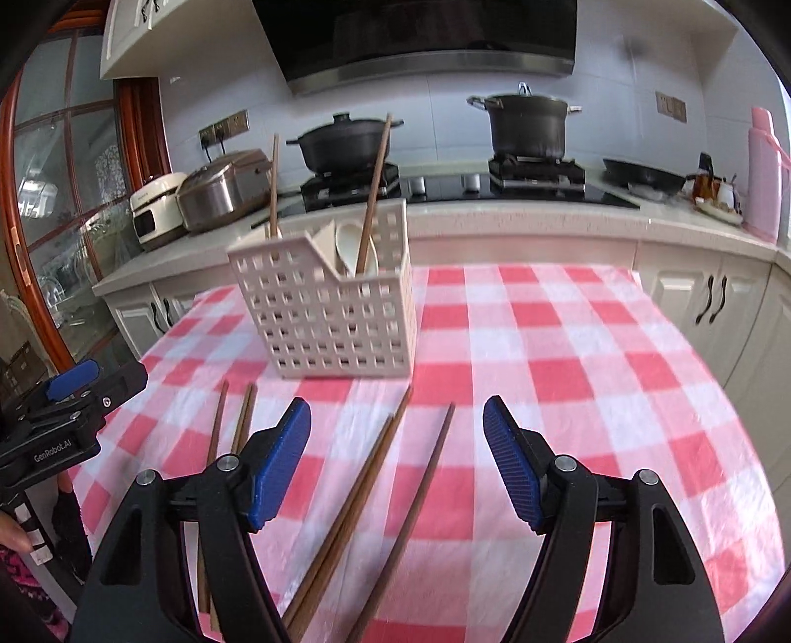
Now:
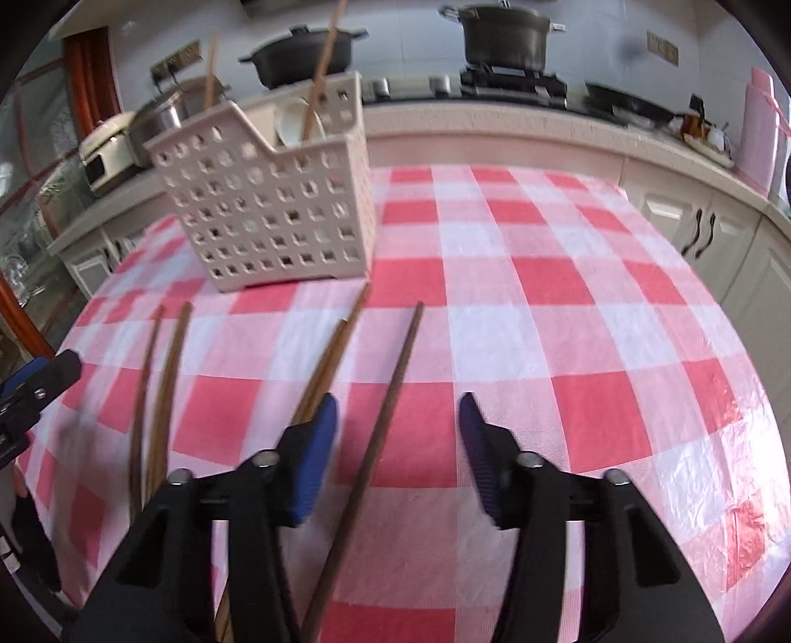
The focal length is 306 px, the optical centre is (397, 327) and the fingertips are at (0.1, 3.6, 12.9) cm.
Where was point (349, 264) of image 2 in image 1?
[396, 369]
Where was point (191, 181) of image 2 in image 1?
[265, 289]
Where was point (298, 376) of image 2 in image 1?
[355, 457]
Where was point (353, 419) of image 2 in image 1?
[398, 491]
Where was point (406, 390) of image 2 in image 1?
[439, 471]
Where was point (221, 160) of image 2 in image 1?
[293, 278]
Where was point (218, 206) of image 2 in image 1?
[288, 313]
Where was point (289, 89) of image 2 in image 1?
[345, 208]
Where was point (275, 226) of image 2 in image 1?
[337, 335]
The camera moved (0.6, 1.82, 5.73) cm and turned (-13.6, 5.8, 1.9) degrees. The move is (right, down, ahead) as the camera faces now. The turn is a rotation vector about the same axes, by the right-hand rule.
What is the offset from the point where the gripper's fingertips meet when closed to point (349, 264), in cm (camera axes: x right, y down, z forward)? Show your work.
Same point in image 1: (396, 369)
Lens distortion: small
Without the rotation = (396, 369) rotated by (13.6, -5.8, -1.9) degrees = (365, 297)
Shift in y = 297 - 264 = 33 px
Pixels from centre = 297 - 327 = -30 px
Depth = (focal length × move down - pixels from centre × move ahead) / shift = (306 × 1.82 - (-30) × 5.73) / 33 = (556.92 - (-171.9)) / 33 = 728.82 / 33 = 22.1 cm
Right of the camera = (x - centre x) × depth / focal length = (349 - 397) × 22.1 / 306 = -3.5 cm
Down from the camera = (y - centre y) × depth / focal length = (264 - 327) × 22.1 / 306 = -4.6 cm
Offset = (right, down, depth) - fingertips = (-3.5, -4.6, 22.1) - (0.1, 3.6, 12.9) = (-3.6, -8.2, 9.2) cm
Between the fingers? no
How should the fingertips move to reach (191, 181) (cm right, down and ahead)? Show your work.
Same point in image 1: (265, 289)
Lens distortion: too large to triangulate
Depth by eye ≈ 15.7 cm
Right of the camera ≈ -14.1 cm
Down from the camera ≈ -10.0 cm
Offset = (right, down, depth) - fingertips = (-14.1, -10.0, 15.7) - (0.1, 3.6, 12.9) = (-14.2, -13.6, 2.8) cm
Between the fingers? no
